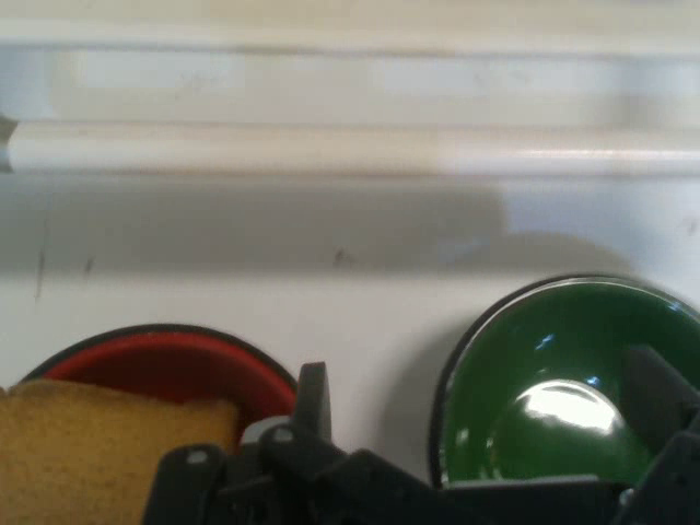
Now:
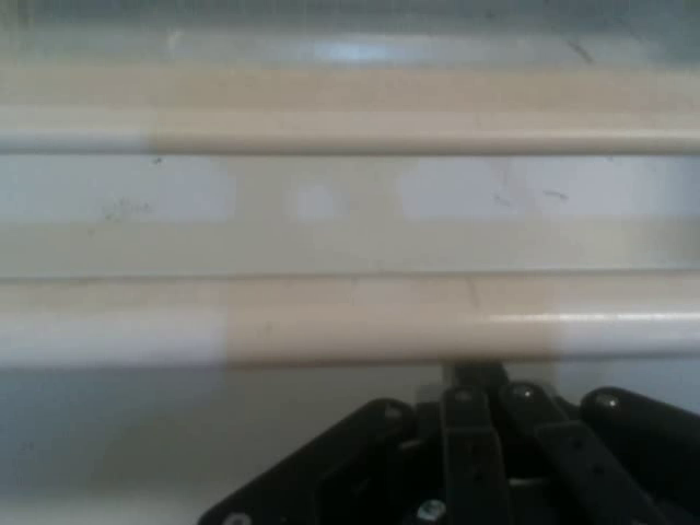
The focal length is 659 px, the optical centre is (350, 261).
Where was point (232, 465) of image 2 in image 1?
[281, 259]
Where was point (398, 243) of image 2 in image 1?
[398, 112]
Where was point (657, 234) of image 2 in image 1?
[592, 109]
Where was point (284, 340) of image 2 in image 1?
[326, 161]
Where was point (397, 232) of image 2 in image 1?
[398, 103]
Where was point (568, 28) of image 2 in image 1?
out of view
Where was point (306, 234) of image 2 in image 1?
[331, 104]
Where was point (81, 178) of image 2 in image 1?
[165, 56]
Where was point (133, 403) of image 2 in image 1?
[214, 217]
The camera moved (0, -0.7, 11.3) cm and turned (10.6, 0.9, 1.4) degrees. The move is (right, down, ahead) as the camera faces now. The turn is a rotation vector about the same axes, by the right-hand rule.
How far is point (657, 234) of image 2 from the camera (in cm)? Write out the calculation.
In image 1: (592, 109)
Lens distortion: small
Without the rotation = (592, 109) rotated by (-10.6, -0.9, -1.4) degrees = (572, 228)
Parallax in x = 572 − 657 = -85 px
Pixels from centre = 572 − 350 = 222 px
Depth = (focal length × move right − pixels from centre × move ahead) / parallax = (659 × 0 − 222 × 11.3) / (-85) = (0 − 2508.6) / (-85) = -2508.6 / (-85) = 29.5 cm
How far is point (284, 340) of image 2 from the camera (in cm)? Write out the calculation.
In image 1: (326, 161)
Lens distortion: small
Without the rotation = (326, 161) rotated by (-10.6, -0.9, -1.4) degrees = (315, 284)
Parallax in y = 284 − 340 = -56 px
Pixels from centre = 284 − 261 = 23 px
Depth = (focal length × move down − pixels from centre × move ahead) / parallax = (659 × (-0.7) − 23 × 11.3) / (-56) = (-461.3 − 259.9) / (-56) = -721.2 / (-56) = 12.9 cm
